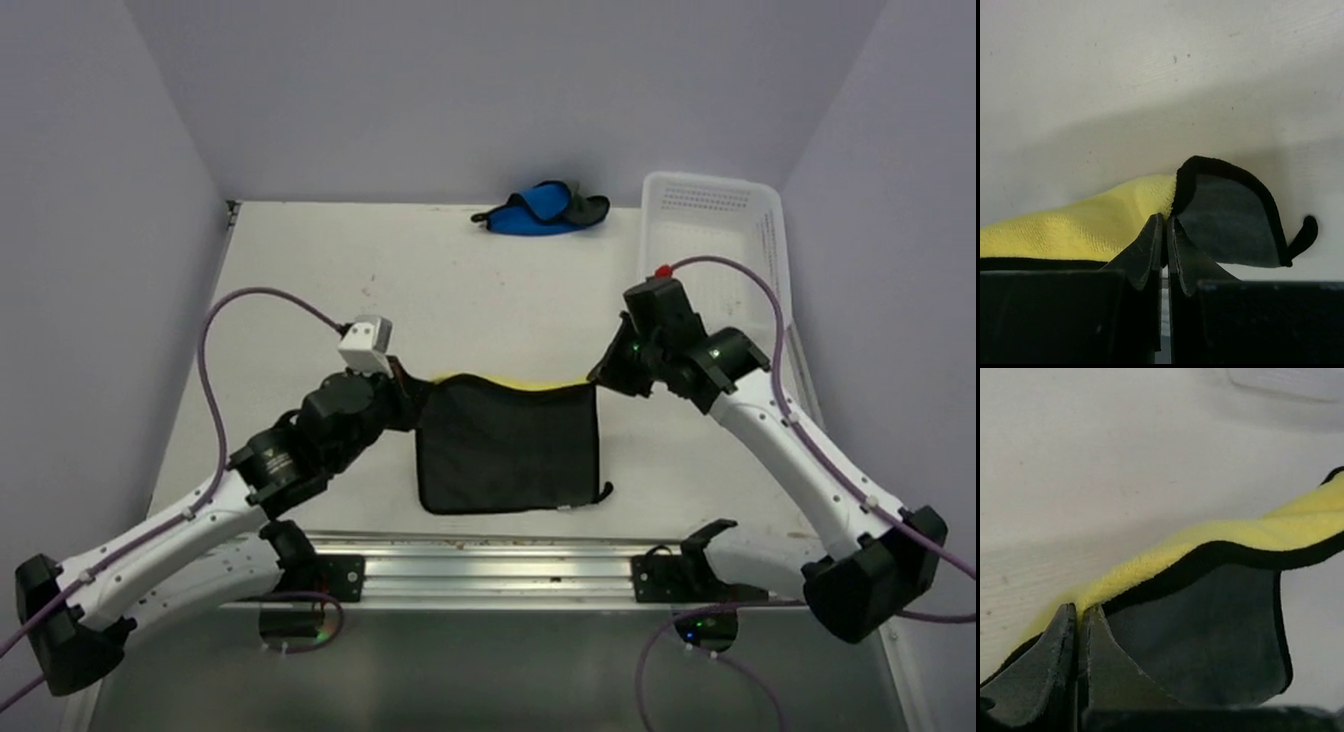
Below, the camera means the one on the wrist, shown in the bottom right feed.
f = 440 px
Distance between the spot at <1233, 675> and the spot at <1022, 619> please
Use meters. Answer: 0.196 m
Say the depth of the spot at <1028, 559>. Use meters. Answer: 0.348 m
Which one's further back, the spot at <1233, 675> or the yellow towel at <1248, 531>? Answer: The spot at <1233, 675>
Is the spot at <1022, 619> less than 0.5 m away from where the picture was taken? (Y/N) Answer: Y
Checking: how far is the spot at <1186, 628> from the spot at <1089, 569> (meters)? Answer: 0.096 m
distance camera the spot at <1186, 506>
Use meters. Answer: 0.456 m
